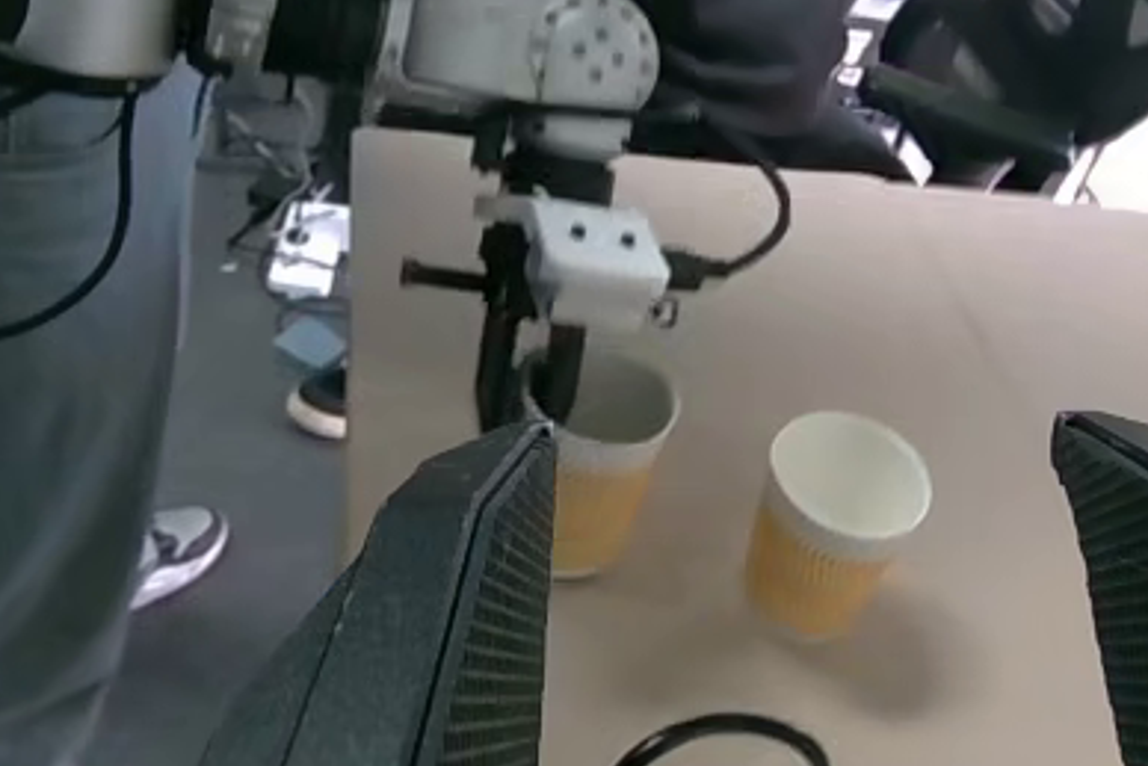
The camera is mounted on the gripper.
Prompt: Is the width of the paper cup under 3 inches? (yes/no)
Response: Yes

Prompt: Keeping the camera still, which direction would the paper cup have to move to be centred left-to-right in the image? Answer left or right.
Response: Left

